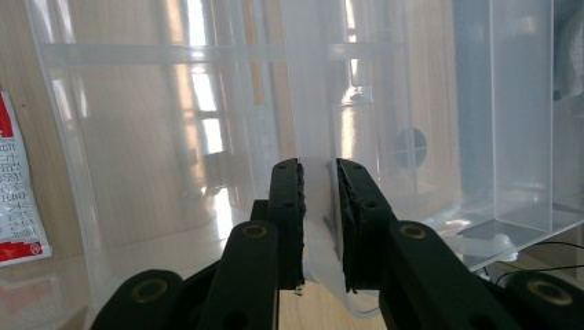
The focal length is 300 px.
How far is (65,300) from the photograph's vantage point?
0.212 metres

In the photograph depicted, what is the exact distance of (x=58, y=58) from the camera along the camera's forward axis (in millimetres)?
207

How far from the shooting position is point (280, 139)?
10.82 inches

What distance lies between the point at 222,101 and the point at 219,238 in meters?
0.121

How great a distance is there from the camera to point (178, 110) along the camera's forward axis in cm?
24.6

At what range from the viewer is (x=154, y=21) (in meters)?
0.229

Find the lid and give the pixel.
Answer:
(313,138)

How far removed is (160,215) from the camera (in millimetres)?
241

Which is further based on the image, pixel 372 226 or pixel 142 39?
pixel 142 39

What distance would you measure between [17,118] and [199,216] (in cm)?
13.9

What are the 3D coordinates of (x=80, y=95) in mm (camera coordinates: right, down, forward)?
(-152, -50, 214)

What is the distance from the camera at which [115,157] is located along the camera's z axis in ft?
0.737

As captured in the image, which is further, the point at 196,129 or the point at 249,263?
the point at 196,129

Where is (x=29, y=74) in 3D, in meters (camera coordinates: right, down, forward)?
(-0.179, -0.062, 0.204)

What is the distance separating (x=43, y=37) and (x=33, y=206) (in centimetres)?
11.5

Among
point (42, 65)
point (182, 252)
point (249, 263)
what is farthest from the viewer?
point (182, 252)

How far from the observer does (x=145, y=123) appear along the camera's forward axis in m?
0.236

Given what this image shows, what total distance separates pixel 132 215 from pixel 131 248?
2.6 centimetres
